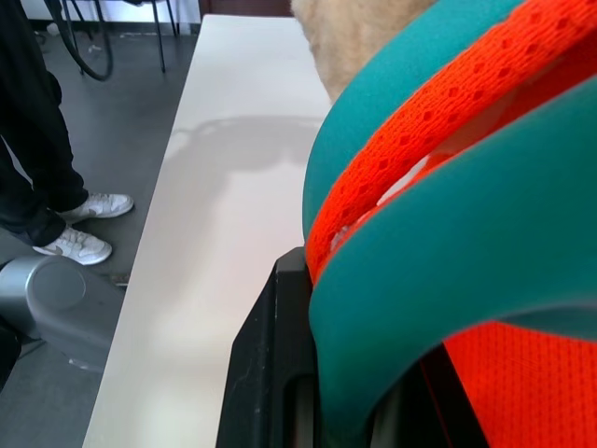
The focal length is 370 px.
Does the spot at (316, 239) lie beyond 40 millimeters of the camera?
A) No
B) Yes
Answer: B)
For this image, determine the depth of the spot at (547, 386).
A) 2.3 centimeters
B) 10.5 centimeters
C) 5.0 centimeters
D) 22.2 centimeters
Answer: B)
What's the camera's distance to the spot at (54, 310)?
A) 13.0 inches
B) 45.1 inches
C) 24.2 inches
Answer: A)
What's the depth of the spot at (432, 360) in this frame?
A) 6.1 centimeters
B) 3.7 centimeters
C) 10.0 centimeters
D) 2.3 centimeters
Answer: A)
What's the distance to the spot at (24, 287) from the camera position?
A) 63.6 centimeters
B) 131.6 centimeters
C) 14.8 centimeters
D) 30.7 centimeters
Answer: D)
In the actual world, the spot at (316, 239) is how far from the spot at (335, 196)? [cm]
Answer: 0.9 centimeters
